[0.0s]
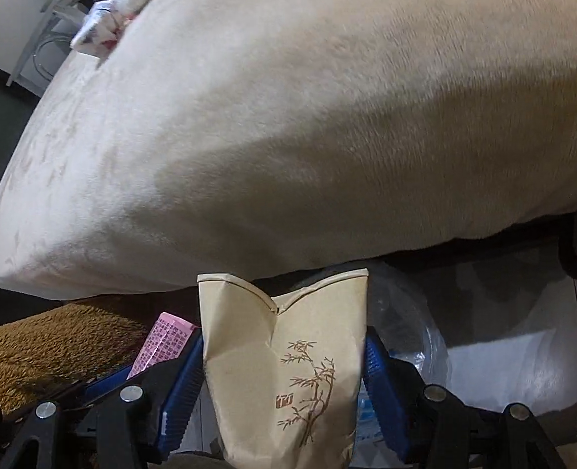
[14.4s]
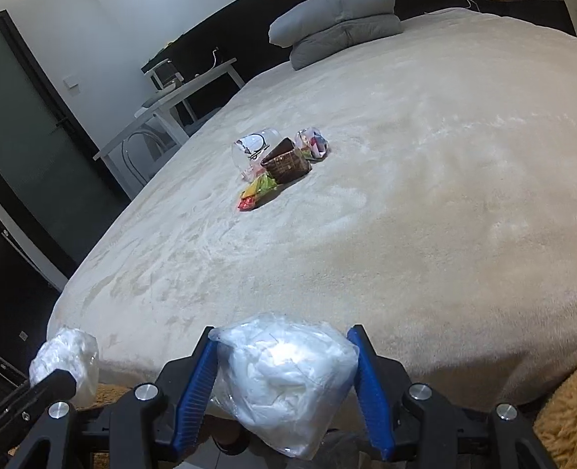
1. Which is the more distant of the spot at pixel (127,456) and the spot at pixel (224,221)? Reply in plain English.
The spot at pixel (224,221).
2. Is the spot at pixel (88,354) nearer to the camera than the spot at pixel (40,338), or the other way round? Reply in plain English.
Should be the spot at pixel (88,354).
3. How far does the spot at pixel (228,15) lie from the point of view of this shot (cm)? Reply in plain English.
It's about 165.9cm away.
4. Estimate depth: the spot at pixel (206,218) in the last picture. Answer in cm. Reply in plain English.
Around 46.7cm.
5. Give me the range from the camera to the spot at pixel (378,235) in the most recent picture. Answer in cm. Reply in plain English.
26.3cm from the camera.
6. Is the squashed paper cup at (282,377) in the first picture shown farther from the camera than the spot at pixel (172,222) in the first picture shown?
No
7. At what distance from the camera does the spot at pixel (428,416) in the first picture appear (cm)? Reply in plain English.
The spot at pixel (428,416) in the first picture sits about 6.5cm away.
